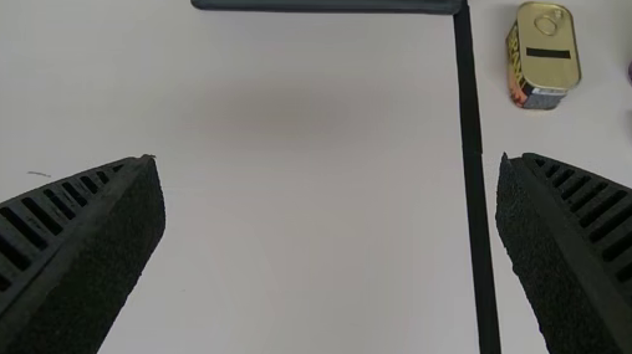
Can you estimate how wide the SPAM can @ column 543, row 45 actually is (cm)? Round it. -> It's about 6 cm across.
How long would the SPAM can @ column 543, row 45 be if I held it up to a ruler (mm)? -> That's around 108 mm.
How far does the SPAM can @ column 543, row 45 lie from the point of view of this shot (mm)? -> 470 mm or so.
